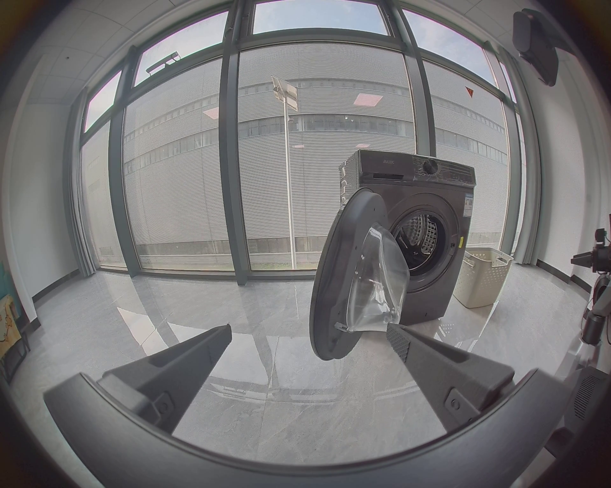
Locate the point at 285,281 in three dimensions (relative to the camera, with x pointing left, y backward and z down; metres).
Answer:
(0.152, -1.303, 0.306)

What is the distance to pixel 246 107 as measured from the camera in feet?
3.236

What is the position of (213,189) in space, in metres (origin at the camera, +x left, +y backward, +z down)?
(0.721, -1.172, -0.430)

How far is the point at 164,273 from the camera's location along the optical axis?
137.4 centimetres

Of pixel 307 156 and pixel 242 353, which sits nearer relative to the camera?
pixel 242 353

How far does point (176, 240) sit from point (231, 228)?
72.6 centimetres

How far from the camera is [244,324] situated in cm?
85.3

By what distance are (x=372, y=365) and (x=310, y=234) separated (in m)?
0.951

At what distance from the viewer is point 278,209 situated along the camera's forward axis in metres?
1.229

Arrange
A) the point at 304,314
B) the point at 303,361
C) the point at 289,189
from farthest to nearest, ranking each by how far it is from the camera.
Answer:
the point at 289,189 > the point at 304,314 > the point at 303,361

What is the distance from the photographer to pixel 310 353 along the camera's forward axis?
0.667 meters

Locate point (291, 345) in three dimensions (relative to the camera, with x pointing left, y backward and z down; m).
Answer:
(0.064, -0.717, 0.489)

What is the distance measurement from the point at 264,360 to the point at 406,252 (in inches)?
34.18

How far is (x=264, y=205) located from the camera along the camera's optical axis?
122.5cm

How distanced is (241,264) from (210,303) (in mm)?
368

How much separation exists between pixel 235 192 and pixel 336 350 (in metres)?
1.163

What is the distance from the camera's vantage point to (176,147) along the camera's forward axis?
1.056 m

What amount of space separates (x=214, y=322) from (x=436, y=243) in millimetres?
1273

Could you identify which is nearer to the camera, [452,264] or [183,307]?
[452,264]

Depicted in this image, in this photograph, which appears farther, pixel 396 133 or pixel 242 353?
pixel 396 133

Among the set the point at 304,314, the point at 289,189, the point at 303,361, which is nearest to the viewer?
the point at 303,361

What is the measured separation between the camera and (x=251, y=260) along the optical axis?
136.8 centimetres

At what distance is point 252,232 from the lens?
1.290m
